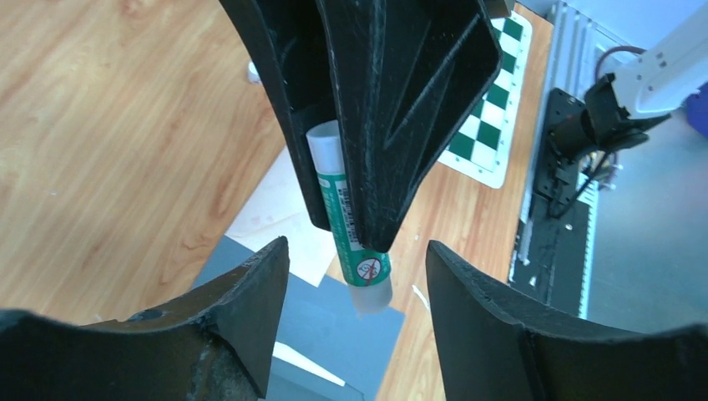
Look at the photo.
### L/R offset to the glue stick @ [337, 200] from the tips (cm)?
Left 0.6 cm.

